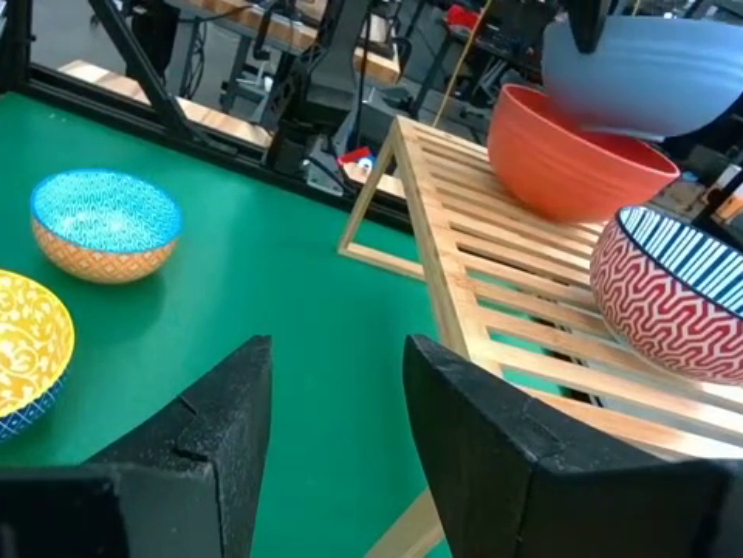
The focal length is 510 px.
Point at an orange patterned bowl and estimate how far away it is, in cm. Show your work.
Pixel: (575, 172)
Endpoints: (490, 129), (640, 202)
Apparent size = √((640 − 490)² + (202 − 129)²) = 167 px
True size ≈ 12.5 cm
Distance = focal length × true size / apparent size = 510 × 12.5 / 167 = 38.2 cm
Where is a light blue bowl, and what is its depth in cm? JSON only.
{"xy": [667, 72], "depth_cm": 33.8}
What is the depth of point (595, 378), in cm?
25.7
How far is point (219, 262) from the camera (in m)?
0.51
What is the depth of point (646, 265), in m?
0.25
